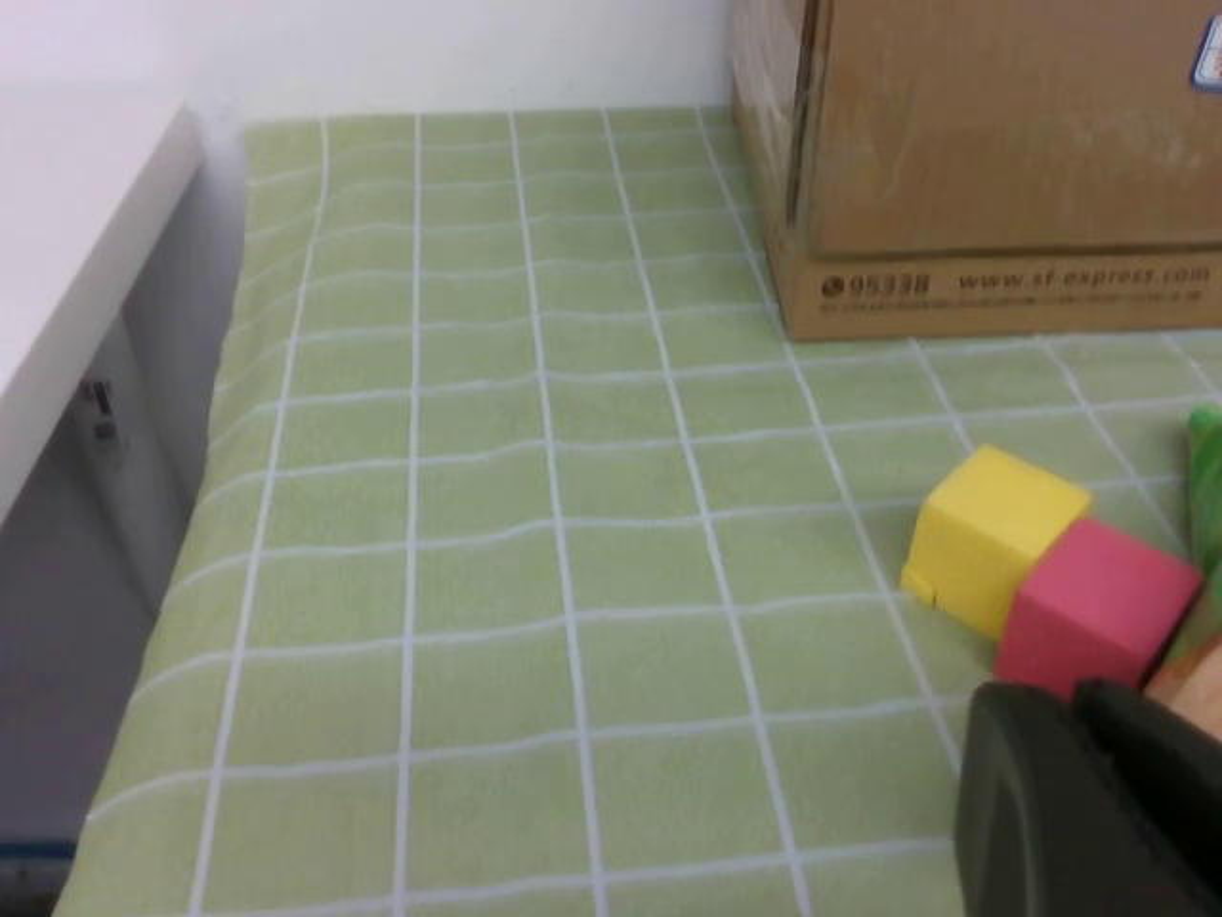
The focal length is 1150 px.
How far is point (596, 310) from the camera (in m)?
0.468
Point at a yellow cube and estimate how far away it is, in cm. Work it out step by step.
Pixel: (990, 520)
Endpoints: (939, 606), (1032, 467)
Apparent size = √((1032 − 939)² + (606 − 467)²) = 167 px
True size ≈ 4.9 cm
Depth = focal length × true size ÷ apparent size = 1150 × 4.9 ÷ 167 = 33.7 cm
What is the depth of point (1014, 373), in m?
0.433
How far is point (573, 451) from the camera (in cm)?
40.1
